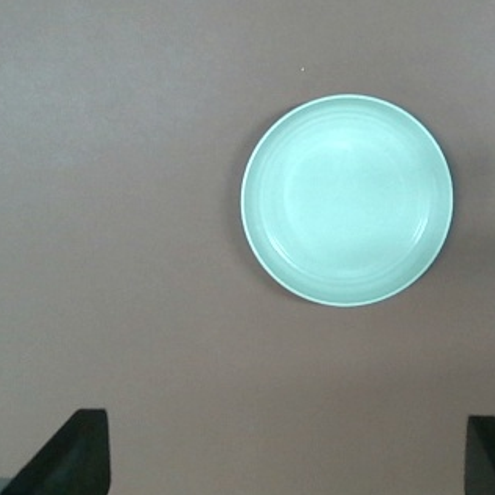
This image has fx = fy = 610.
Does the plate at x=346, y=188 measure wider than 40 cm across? no
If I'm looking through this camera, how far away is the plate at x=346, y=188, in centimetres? about 53.5 cm
